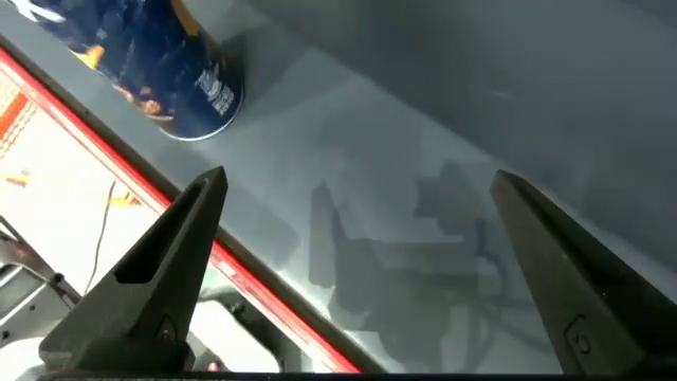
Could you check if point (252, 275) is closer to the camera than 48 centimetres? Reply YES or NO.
YES

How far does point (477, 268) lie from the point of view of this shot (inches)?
8.2 inches

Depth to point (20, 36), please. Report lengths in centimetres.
27.1 centimetres

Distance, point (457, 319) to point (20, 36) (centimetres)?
37.9 centimetres

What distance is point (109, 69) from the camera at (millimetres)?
167 millimetres

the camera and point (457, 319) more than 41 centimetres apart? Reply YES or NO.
NO

